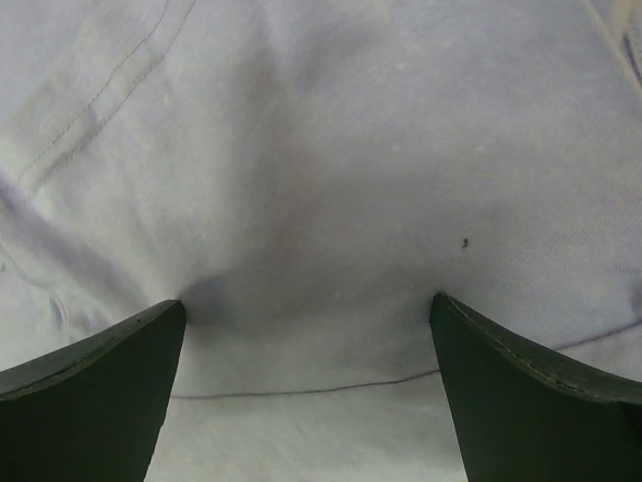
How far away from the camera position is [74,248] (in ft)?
0.545

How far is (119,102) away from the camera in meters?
0.147

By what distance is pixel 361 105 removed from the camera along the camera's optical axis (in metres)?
0.136

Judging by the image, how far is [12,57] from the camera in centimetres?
14.8

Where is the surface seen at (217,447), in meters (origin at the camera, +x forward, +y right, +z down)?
(0.183, -0.044, 0.089)

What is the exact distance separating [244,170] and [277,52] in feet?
0.127

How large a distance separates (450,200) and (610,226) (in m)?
0.050

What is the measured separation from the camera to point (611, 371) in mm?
149

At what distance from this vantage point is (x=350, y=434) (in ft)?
0.564

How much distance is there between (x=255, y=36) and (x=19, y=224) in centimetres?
11.7

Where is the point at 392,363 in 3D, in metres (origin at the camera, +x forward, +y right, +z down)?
(0.160, 0.027, 0.046)

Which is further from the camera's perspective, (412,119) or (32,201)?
(32,201)

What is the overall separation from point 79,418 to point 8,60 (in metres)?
0.131

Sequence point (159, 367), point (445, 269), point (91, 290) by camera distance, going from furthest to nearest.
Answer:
point (91, 290) → point (445, 269) → point (159, 367)

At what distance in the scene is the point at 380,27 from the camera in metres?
0.129

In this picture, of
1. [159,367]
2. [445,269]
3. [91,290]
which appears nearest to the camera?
[159,367]

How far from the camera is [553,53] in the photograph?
0.407 feet

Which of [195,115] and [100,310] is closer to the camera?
[195,115]

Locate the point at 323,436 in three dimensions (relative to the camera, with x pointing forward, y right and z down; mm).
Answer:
(174, 1, 79)

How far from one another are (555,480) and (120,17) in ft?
0.548

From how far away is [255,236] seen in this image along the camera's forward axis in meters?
0.154

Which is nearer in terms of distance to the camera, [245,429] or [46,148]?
[46,148]

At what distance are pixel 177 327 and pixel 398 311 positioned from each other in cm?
7.6
